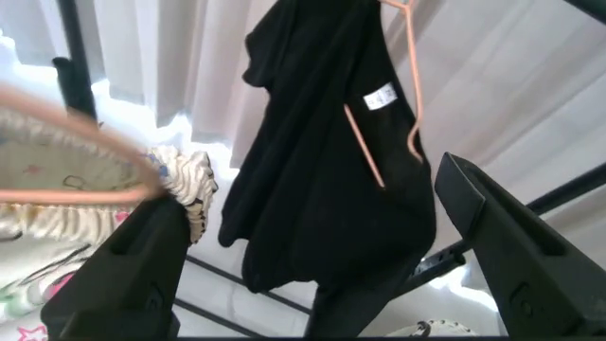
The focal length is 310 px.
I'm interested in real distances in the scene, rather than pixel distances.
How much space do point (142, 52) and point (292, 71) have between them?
28.51 inches

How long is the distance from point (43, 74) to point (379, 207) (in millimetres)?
1424

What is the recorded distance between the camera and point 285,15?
18.42 inches

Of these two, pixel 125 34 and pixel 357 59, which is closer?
pixel 357 59

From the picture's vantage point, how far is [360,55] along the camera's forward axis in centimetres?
36.9

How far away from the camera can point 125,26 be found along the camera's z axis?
0.914m

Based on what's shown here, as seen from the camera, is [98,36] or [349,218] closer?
[349,218]

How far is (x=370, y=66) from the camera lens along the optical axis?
0.358 m

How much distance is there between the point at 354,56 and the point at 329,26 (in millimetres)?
61

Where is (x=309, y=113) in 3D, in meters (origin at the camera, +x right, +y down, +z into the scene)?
(0.015, -0.085, 0.460)

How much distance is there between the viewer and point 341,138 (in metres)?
0.405

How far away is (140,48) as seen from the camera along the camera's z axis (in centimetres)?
95.3

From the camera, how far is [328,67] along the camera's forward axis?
1.329 feet

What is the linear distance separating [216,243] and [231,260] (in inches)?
3.20

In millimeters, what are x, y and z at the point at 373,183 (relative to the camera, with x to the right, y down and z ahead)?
(95, 18, 389)

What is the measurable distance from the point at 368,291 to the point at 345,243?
73 mm

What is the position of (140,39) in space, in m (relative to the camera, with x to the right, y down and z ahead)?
(-0.487, -0.401, 0.928)

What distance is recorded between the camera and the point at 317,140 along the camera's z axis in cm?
44.3

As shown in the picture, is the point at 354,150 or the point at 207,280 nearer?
the point at 354,150

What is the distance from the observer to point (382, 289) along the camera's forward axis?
411 mm

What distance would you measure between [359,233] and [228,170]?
0.866m
